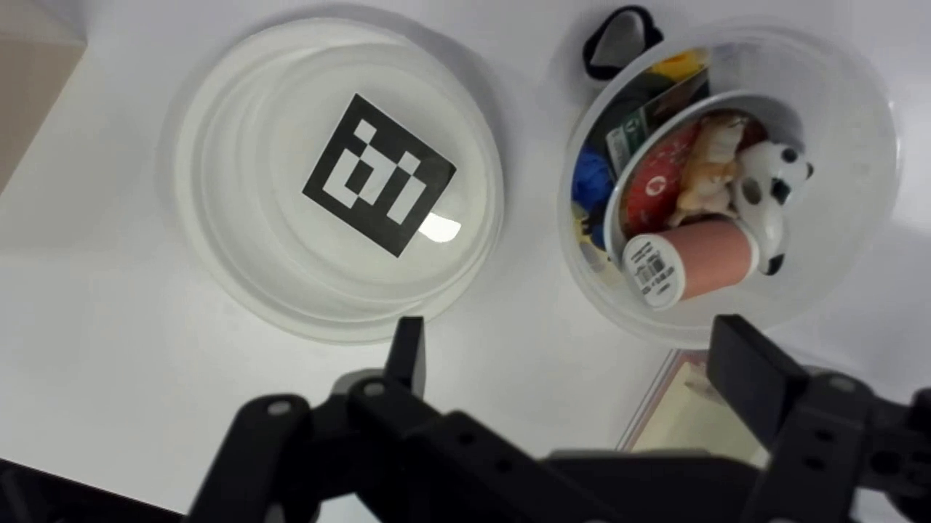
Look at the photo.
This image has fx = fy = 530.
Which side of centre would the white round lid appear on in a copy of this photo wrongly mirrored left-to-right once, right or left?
Right.

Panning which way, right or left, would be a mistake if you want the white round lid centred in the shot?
Right.

